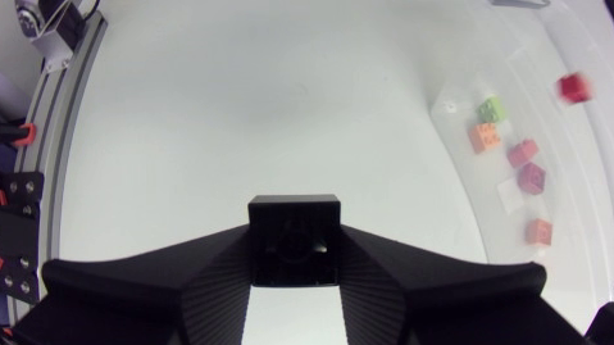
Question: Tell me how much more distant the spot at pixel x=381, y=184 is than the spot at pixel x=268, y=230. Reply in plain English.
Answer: The spot at pixel x=381, y=184 is 20.5 cm farther back.

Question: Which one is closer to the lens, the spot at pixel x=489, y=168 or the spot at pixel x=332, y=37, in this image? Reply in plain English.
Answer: It looks like the spot at pixel x=489, y=168 is nearer.

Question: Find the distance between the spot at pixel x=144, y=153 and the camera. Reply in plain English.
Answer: That's 29.6 cm.

